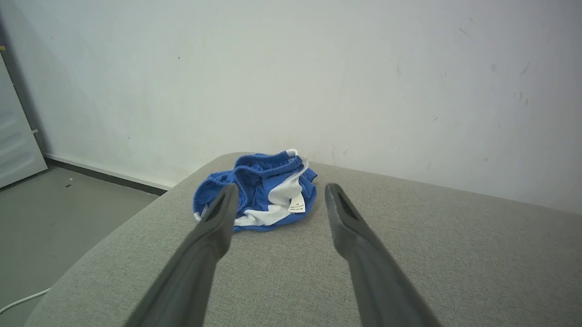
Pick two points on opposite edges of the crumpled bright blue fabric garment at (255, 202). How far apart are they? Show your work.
Actual span ≈ 10.9 cm
Endpoints: (250, 155), (259, 231)
Span in pixels = sqrt((259 - 250)^2 + (231 - 155)^2) = 77 px
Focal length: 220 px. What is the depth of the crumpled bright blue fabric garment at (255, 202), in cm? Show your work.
Distance = focal length * actual span / span in pixels = 220 * 10.9 / 77 = 31.1 cm
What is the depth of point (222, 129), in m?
0.774
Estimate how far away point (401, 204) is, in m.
0.383
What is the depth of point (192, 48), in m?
0.677
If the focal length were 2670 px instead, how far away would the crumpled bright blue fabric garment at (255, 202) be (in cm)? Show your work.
Distance = focal length * actual span / span in pixels = 2670 * 10.9 / 77 = 378.0 cm
